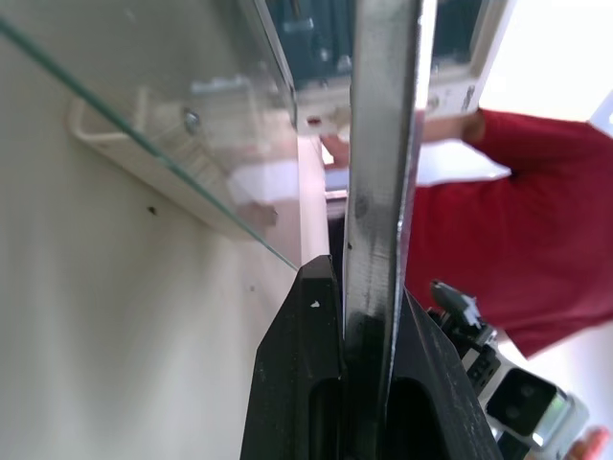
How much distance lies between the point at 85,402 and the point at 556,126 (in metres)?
0.968

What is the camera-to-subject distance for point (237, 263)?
0.815 feet

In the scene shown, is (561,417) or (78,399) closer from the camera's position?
(78,399)

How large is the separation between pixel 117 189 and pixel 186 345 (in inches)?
3.20

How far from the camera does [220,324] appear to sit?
0.709 feet

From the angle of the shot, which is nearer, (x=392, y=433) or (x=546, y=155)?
(x=392, y=433)

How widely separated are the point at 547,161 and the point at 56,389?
3.130 ft

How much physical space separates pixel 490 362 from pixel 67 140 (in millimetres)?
278

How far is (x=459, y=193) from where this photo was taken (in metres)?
0.854

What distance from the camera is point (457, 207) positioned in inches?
33.20

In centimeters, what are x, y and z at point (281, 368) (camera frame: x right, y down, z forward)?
(-0.4, 2.3, 6.3)

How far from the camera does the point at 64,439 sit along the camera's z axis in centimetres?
10.7

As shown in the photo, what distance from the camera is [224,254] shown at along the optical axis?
230 millimetres

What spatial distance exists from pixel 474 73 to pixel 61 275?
309 mm

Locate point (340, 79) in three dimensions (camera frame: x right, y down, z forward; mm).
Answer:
(28, -126, 311)

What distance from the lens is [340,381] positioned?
6.1 centimetres

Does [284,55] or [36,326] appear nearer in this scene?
[36,326]

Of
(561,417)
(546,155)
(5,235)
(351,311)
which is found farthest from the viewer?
(546,155)

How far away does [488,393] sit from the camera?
0.255 meters

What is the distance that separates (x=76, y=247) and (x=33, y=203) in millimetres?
19

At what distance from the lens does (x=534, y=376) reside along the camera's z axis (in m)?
0.249

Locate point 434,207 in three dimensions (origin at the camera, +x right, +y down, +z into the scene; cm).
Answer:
(28.8, -5.4, 85.2)

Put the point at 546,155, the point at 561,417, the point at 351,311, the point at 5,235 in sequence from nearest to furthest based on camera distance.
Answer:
the point at 351,311 → the point at 5,235 → the point at 561,417 → the point at 546,155
